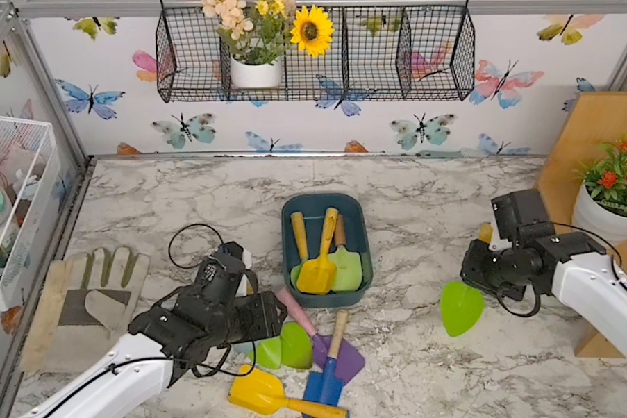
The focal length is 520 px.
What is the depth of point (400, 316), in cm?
97.6
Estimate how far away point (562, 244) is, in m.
0.63
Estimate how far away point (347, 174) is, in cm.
121.2
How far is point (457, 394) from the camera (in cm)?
88.7
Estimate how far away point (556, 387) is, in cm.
89.3
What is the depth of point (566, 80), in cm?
110.7
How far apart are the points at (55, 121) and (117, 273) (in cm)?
38.9
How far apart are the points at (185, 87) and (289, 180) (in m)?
0.32
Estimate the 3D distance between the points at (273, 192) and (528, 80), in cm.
59.6
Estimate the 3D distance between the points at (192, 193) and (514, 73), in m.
0.74
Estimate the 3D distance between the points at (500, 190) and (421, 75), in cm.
31.5
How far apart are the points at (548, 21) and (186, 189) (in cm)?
82.0
